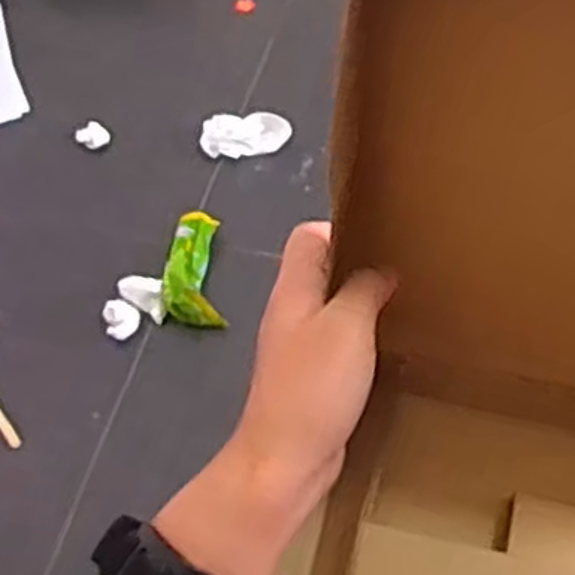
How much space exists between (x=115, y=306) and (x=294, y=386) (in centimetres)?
79.4

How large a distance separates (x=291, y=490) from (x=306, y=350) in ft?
0.184

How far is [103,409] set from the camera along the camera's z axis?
111.3cm

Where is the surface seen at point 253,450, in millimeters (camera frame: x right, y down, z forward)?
(-13, 64, 371)

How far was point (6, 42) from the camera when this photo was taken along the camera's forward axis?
1.518 m

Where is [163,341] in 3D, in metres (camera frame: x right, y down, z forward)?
(-0.145, 0.064, 1.139)

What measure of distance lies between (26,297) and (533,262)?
2.883ft

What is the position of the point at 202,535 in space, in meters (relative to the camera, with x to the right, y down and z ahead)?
(-0.032, 0.096, 0.367)

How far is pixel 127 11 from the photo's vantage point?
1636mm

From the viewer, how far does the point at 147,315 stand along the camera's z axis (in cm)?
114.7

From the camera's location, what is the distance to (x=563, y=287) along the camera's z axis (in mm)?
436

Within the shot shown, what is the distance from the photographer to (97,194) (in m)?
1.288

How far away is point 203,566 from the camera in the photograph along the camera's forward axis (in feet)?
1.209

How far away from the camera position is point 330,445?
37.9 centimetres

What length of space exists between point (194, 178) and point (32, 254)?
9.19 inches

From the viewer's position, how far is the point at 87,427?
3.623 feet
